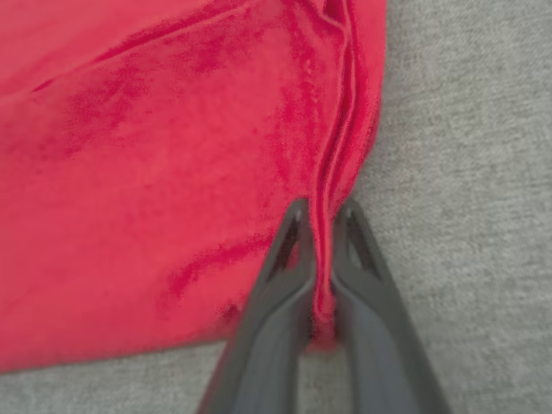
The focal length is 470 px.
Estimate depth: the garment at 77,146.
around 13.0 centimetres
At what distance from the camera does the spot at 307,63 appear?
around 11.3 centimetres
What is the depth value of the spot at 368,316?
around 7.1 centimetres
Depth estimate for the spot at 277,276, please.
around 8.4 centimetres
